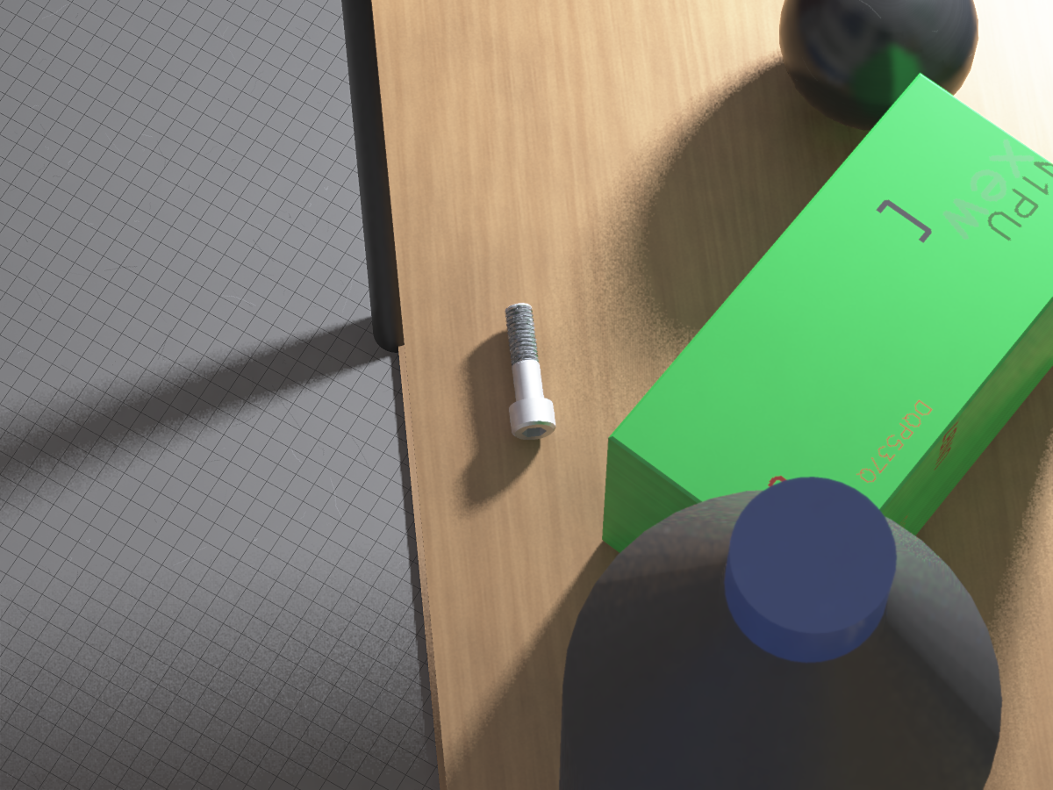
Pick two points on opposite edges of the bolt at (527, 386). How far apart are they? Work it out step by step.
True size ≈ 3.9 cm
Edges: (518, 303), (534, 439)
Size in the image = √((534 − 518)² + (439 − 303)²) = 137 px
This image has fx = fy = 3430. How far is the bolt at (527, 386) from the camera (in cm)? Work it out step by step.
Depth = focal length × true size / size in the image = 3430 × 3.9 / 137 = 97.6 cm
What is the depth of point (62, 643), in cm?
126.2
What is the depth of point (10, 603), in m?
1.268
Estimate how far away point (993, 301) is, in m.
0.895
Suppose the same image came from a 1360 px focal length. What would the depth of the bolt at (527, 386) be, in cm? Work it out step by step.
Depth = focal length × true size / size in the image = 1360 × 3.9 / 137 = 38.7 cm
